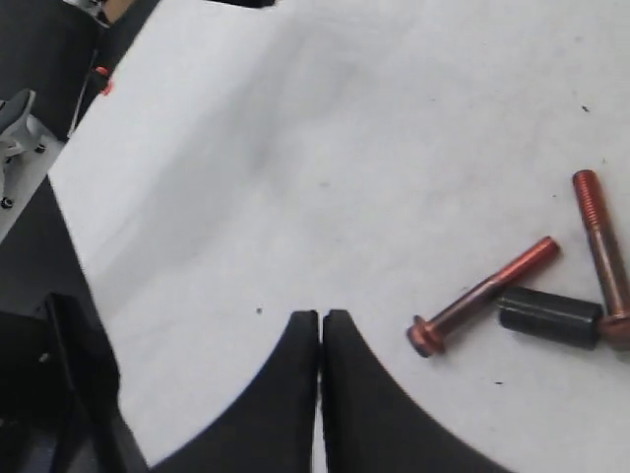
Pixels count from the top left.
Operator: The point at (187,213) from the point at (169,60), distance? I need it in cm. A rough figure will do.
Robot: 19 cm
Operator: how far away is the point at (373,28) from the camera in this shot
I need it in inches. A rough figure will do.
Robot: 12 in
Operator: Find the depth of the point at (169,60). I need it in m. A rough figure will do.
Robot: 0.48 m
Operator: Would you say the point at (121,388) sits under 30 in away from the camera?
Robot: yes
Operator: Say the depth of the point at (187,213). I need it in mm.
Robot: 369 mm
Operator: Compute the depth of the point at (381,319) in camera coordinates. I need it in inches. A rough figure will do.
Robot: 9 in
